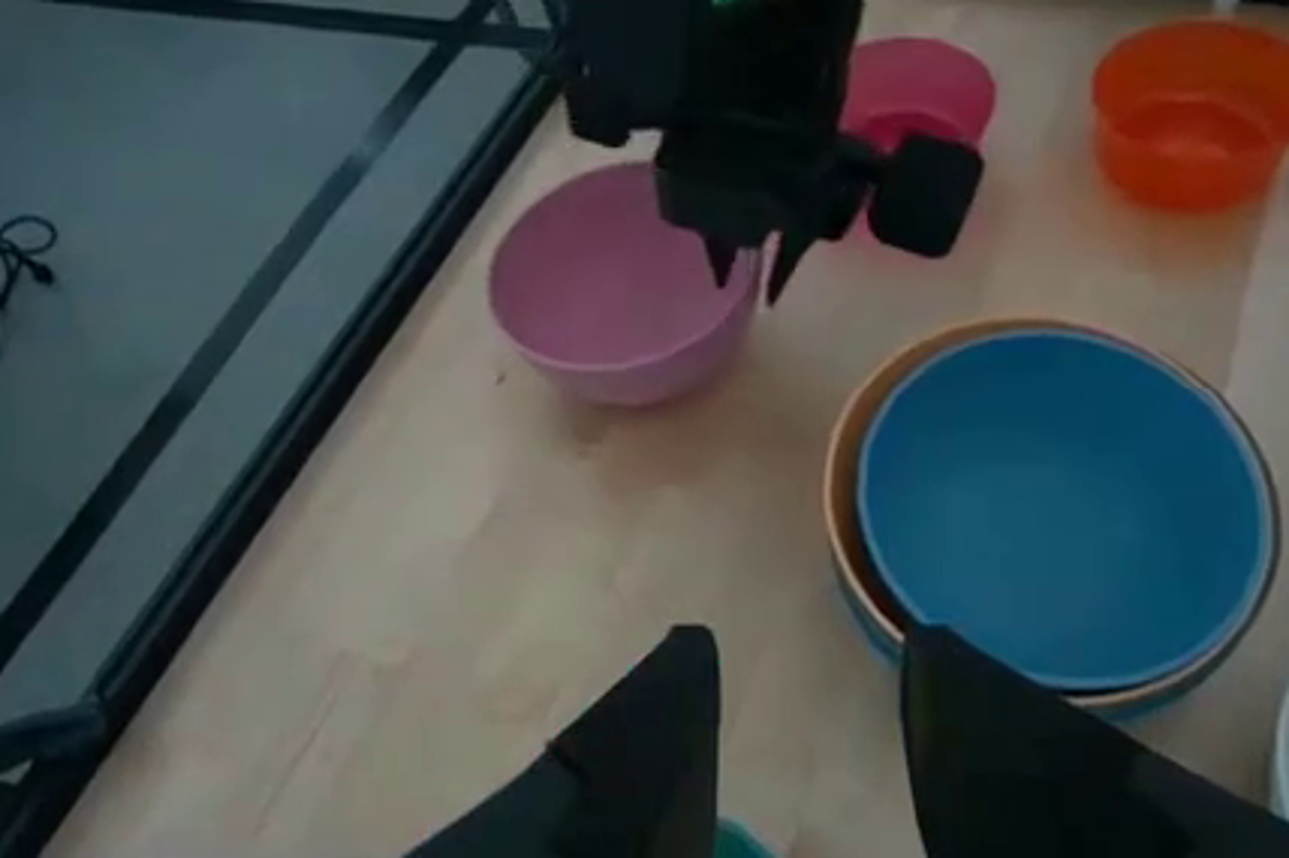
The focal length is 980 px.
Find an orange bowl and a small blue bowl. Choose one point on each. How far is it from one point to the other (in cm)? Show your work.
Orange bowl: pixel (874, 603), depth: about 36.5 cm
Small blue bowl: pixel (1061, 471), depth: about 40.5 cm
Difference across the image: about 9.8 cm
Depth difference = 40.5 - 36.5 = 4.0 cm
Total distance = sqrt(difference across the image^2 + depth difference^2) = sqrt(9.8^2 + 4.0^2) = 10.6 cm
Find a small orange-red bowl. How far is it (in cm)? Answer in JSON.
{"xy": [1200, 85], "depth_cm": 58.3}
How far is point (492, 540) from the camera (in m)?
0.526
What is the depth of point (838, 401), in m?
0.532
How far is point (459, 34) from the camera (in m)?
2.058
